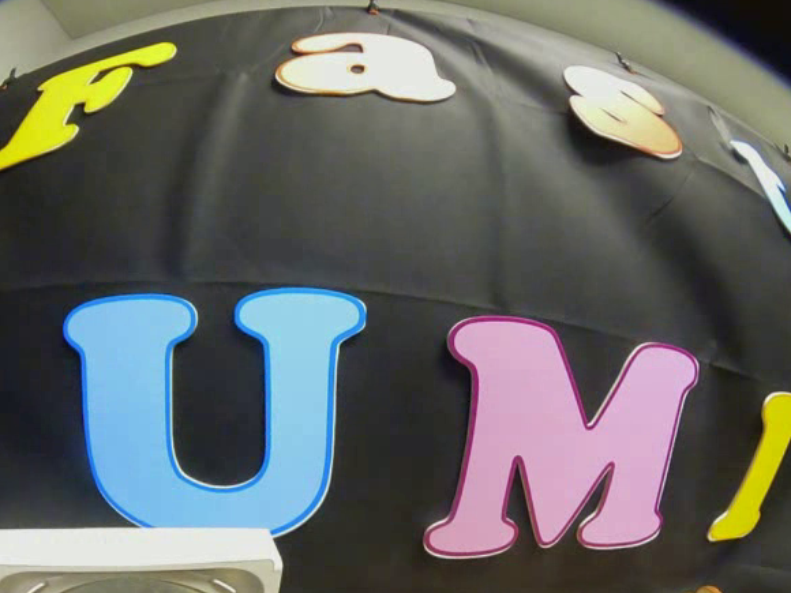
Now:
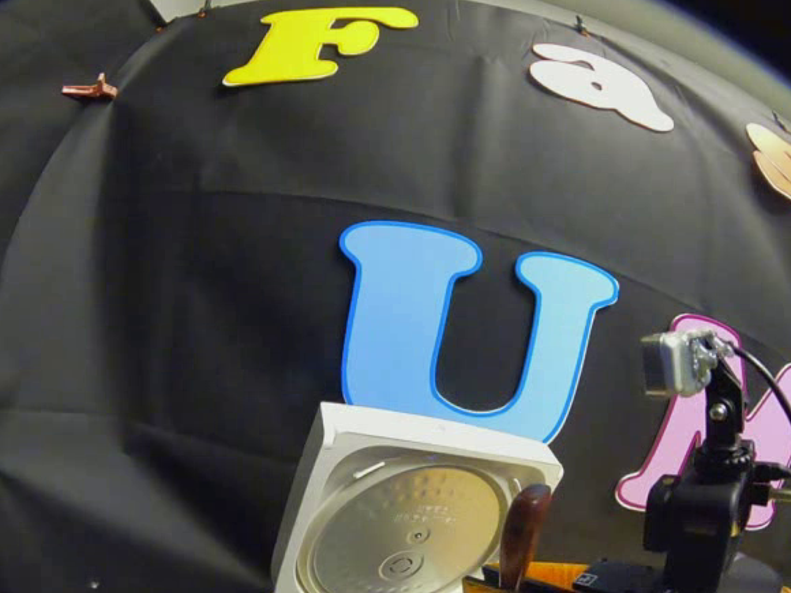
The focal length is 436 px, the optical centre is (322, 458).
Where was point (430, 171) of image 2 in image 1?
[145, 229]
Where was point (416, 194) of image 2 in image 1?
[130, 259]
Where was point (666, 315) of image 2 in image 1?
[438, 327]
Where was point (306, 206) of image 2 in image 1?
[36, 296]
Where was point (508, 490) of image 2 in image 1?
[208, 589]
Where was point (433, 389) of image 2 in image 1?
[176, 469]
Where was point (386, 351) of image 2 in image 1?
[123, 436]
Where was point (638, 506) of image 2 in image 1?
[455, 554]
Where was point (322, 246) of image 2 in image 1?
[53, 336]
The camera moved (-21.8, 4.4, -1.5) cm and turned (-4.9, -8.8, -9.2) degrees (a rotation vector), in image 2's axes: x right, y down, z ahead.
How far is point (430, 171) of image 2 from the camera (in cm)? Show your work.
Same point in image 1: (145, 229)
Lens distortion: too large to triangulate
Estimated depth ≈ 40.8 cm
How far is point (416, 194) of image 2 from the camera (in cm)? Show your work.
Same point in image 1: (130, 259)
Lens distortion: too large to triangulate
Estimated depth ≈ 42.2 cm
